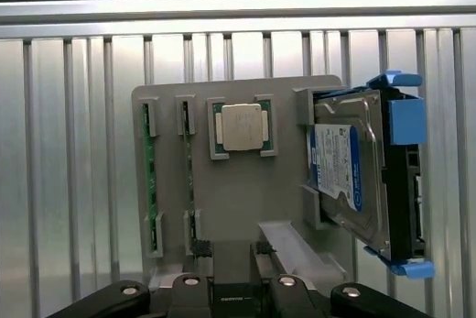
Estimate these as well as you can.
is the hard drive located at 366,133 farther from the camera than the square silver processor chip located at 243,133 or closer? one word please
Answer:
Closer
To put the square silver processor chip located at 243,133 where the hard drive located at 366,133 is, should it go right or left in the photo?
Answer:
Right
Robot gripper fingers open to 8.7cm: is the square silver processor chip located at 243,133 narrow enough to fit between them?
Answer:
Yes
